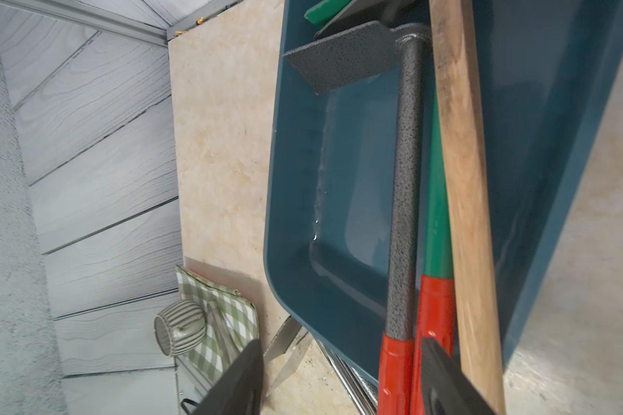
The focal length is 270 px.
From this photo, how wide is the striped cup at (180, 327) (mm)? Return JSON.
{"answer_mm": 112}

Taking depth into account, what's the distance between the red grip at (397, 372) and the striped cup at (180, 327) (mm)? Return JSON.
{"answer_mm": 498}

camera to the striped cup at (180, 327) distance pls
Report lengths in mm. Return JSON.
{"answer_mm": 517}

